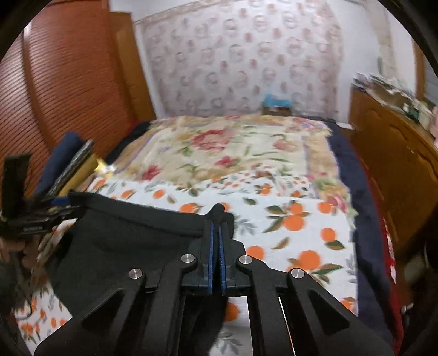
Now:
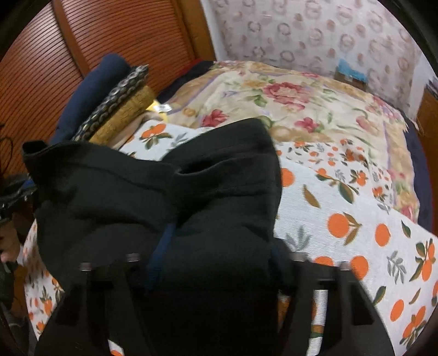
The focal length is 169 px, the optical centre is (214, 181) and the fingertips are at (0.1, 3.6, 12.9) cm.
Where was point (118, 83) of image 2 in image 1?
[75, 153]
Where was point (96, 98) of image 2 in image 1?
[63, 162]
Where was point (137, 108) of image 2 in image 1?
[88, 170]
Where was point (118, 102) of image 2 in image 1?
[76, 166]
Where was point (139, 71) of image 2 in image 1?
[88, 145]
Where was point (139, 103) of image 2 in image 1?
[89, 166]
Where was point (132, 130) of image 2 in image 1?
[87, 184]
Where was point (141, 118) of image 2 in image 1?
[91, 176]
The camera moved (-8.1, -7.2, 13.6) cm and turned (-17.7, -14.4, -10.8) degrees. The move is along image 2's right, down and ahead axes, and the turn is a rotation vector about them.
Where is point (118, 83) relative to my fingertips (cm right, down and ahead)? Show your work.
Match in image 1: (75, 153)
Lens distortion: too large to triangulate
Estimated depth ≈ 20.1 cm
Right of the camera ≈ -15.2 cm
Down from the camera ≈ -15.5 cm
From the fingertips = (right, down, depth) − fingertips = (-15.2, -15.5, 20.1) − (0.1, 3.6, 12.9) = (-15.3, -19.1, 7.2) cm
Would closing now pinch that exact spot? no
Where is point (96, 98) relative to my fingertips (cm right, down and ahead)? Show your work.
Match in image 1: (63, 162)
Lens distortion: too large to triangulate
Estimated depth ≈ 18.5 cm
Right of the camera ≈ -17.8 cm
Down from the camera ≈ -12.6 cm
From the fingertips = (right, down, depth) − fingertips = (-17.8, -12.6, 18.5) − (0.1, 3.6, 12.9) = (-17.9, -16.2, 5.6) cm
Would closing now pinch that exact spot? no
